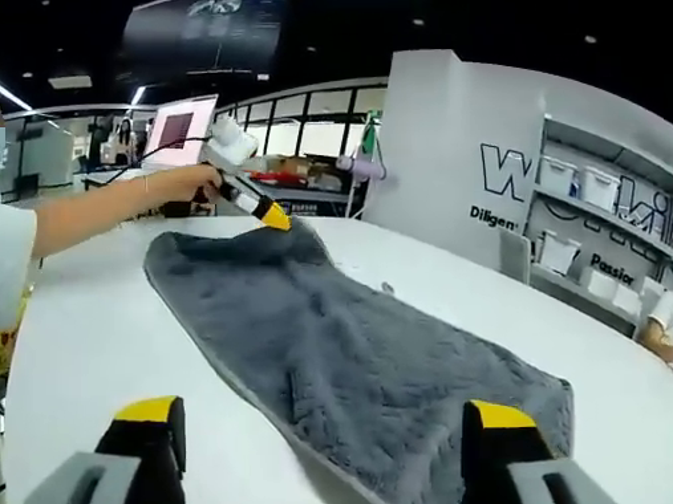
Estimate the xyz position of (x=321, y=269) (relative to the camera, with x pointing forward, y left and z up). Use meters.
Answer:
(0.512, 0.027, -0.033)

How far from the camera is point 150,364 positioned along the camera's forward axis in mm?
207

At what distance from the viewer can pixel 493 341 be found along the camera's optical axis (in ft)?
1.255

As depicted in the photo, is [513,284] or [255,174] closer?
[513,284]

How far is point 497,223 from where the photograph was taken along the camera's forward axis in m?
2.287

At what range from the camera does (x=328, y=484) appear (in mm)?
141

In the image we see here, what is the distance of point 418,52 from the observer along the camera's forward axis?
7.967 ft

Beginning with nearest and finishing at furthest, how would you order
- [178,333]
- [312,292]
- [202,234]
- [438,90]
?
1. [178,333]
2. [312,292]
3. [202,234]
4. [438,90]

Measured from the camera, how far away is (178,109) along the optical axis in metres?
0.699

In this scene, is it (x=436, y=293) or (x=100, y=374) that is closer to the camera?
(x=100, y=374)

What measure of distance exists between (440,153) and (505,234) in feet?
4.907

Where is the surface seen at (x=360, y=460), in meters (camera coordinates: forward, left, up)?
(0.141, -0.017, -0.132)

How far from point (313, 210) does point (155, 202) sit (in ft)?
7.640

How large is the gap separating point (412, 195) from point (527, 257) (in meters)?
1.784

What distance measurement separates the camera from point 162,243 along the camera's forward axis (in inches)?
17.58

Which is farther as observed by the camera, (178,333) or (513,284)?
(513,284)

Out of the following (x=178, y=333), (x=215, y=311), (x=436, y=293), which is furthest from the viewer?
(x=436, y=293)

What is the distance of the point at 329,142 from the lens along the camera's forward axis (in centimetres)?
402.8

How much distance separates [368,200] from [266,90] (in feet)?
11.986

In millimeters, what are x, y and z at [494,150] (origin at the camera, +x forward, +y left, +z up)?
(2227, -1493, 981)

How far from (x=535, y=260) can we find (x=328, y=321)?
2093 millimetres

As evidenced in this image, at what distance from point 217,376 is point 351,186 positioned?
2575 millimetres

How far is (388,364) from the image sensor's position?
0.280m
